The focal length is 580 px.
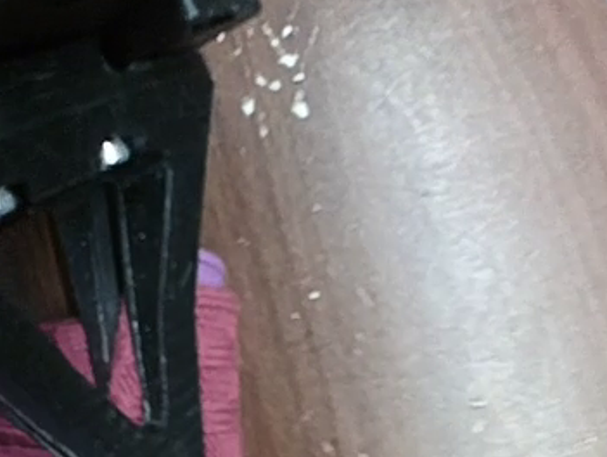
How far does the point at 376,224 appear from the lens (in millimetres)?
141

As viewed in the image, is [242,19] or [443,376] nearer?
[242,19]

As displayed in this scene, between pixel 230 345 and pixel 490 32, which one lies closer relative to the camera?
pixel 230 345

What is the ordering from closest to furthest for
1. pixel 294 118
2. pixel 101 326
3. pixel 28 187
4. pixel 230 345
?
pixel 28 187 → pixel 101 326 → pixel 230 345 → pixel 294 118

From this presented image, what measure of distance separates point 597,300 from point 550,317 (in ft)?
0.049

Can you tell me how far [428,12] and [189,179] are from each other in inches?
3.72

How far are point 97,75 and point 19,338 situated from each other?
0.039m

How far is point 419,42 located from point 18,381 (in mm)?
129

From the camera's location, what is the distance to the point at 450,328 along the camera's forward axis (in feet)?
0.446

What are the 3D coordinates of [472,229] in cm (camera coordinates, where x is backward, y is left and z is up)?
(-14.1, -4.2, 0.0)

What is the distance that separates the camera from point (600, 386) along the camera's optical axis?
0.439 feet

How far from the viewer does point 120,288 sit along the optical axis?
0.102 m

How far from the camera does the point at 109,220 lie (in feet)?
0.329

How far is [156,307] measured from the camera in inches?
3.86

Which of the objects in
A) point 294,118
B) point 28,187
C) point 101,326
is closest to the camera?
point 28,187

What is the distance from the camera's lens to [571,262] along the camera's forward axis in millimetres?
141

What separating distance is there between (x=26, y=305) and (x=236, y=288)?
2.13 inches

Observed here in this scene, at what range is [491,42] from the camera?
0.504ft

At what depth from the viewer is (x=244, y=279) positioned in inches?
5.39

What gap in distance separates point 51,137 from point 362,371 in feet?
0.294

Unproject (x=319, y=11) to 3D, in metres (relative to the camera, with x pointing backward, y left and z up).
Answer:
(-0.154, -0.005, 0.060)

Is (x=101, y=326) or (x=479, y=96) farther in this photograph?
(x=479, y=96)

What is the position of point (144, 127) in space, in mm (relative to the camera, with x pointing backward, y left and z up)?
(-88, 24, 16)
